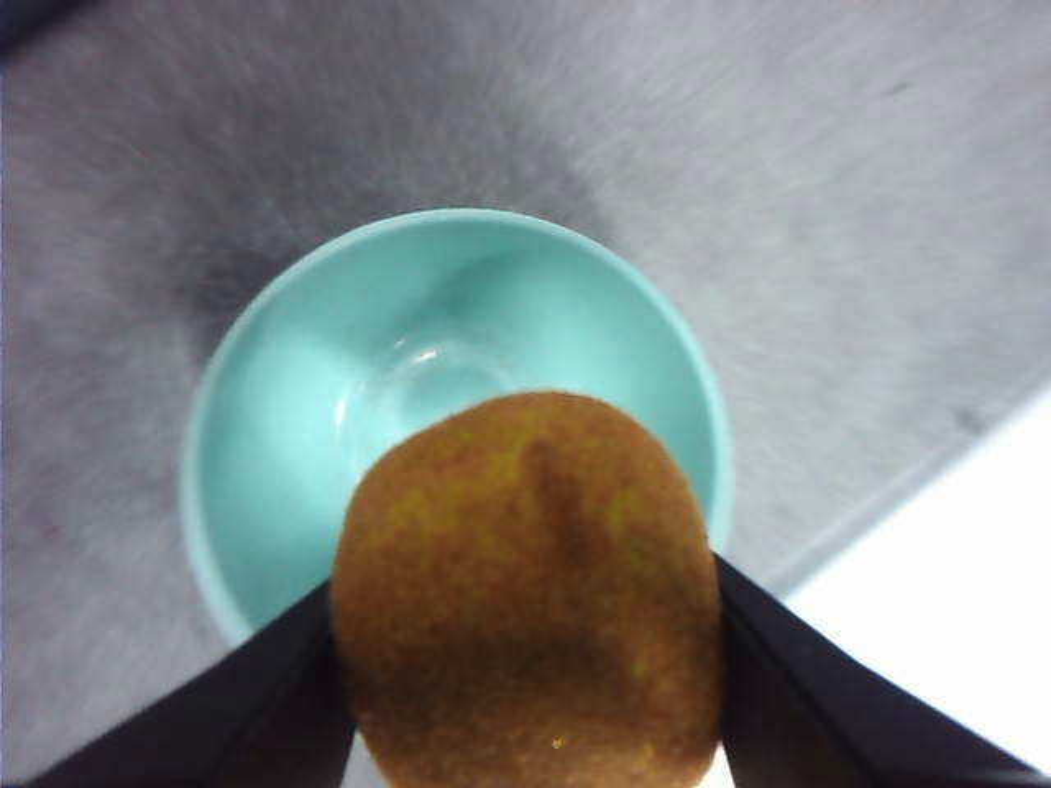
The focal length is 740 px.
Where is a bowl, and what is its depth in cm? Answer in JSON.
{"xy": [421, 316], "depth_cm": 20.7}
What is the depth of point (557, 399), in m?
0.104
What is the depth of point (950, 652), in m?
0.252
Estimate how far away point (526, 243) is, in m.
0.173
